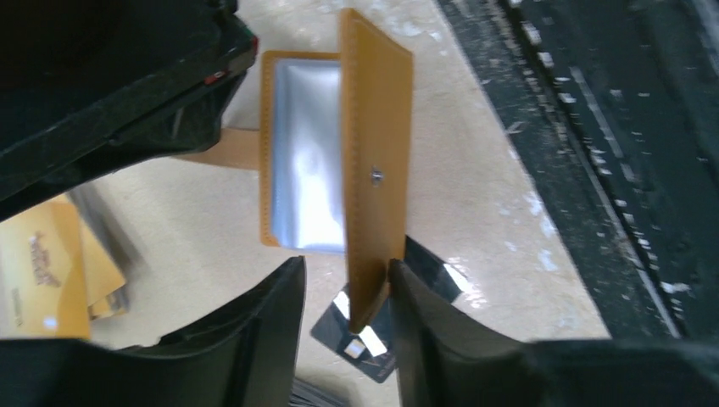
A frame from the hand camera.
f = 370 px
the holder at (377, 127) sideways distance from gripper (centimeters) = 1.3 right
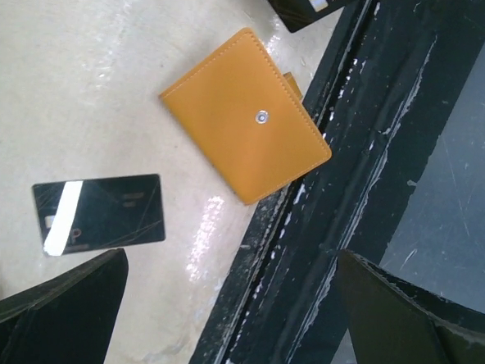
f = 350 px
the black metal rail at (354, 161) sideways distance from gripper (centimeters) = 9.9 right
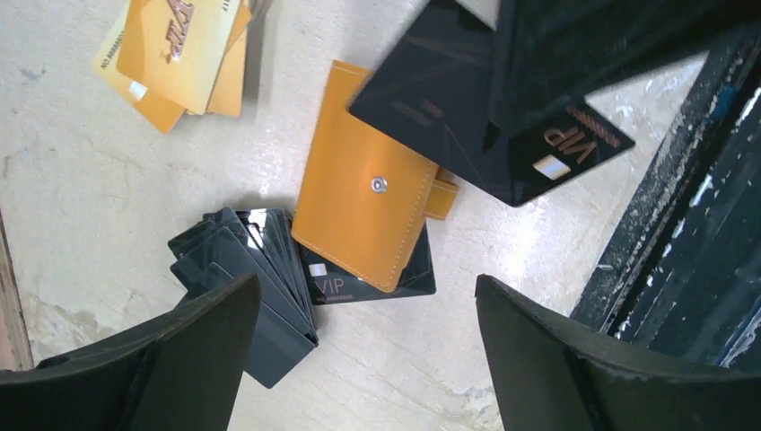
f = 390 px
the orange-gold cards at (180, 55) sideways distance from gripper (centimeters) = 10.0 left
